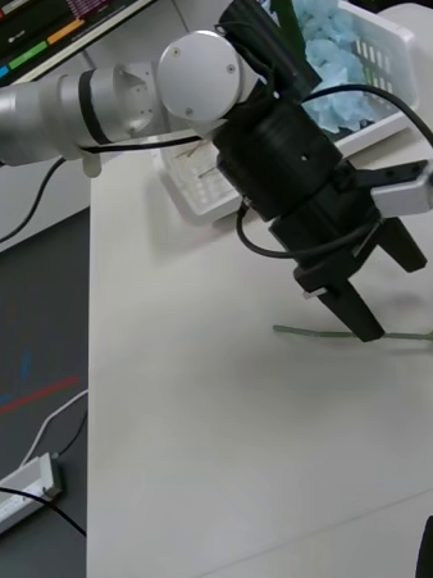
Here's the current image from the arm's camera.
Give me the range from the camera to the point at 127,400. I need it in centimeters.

57.2 cm

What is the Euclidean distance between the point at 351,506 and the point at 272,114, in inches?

12.2 in

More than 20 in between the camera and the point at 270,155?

no

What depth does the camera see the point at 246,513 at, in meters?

0.424 m

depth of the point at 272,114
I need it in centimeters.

39.2 cm

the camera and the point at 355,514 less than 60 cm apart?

yes

